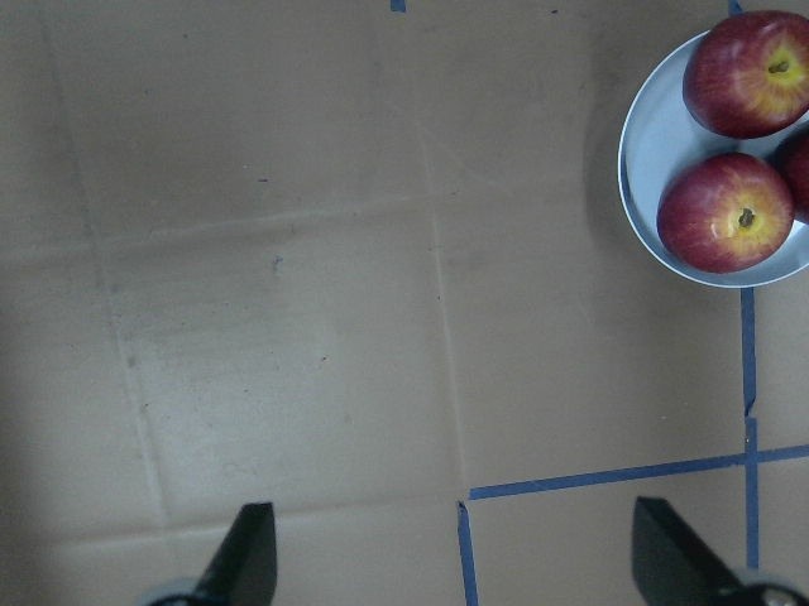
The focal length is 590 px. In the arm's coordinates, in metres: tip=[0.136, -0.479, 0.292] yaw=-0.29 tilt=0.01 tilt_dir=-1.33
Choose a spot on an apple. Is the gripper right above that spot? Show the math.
Apple: pixel (726, 213)
Going straight down, the gripper lands at: (423, 336)
Offset right in the image ≈ 0.191 m
Offset up in the image ≈ 0.085 m
Image right, in the arm's axes = (cos(yaw), sin(yaw)) = (cos(-0.29), sin(-0.29)) = (0.958, -0.286)
Image up, in the arm's axes = (-sin(yaw), cos(yaw)) = (0.286, 0.958)
Move = offset right × image right + offset up × image up = 0.191 × (0.958, -0.286) + 0.085 × (0.286, 0.958) = (0.207, 0.027) m
Target = tip + move = (0.136, -0.479) + (0.207, 0.027) = (0.343, -0.452) m
Distance to move = √(0.207² + 0.027²) = 0.209 m
Lined up (within 0.02 m)? 0.209 ≥ 0.02, so no
